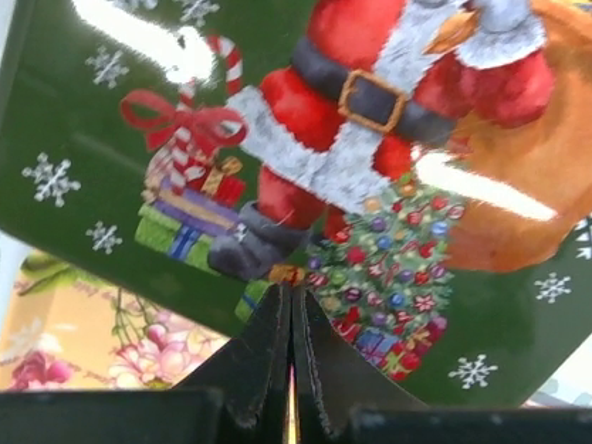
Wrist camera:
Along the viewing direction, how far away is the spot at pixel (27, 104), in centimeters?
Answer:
Roughly 12.6cm.
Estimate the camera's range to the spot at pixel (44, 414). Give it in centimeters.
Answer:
3.3cm.
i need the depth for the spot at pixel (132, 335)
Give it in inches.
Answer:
8.1in, roughly.
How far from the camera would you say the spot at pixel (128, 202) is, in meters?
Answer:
It's roughly 0.134m from the lens.
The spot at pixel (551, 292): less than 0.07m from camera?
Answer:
no
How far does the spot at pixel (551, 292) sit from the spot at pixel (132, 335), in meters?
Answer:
Around 0.143m.
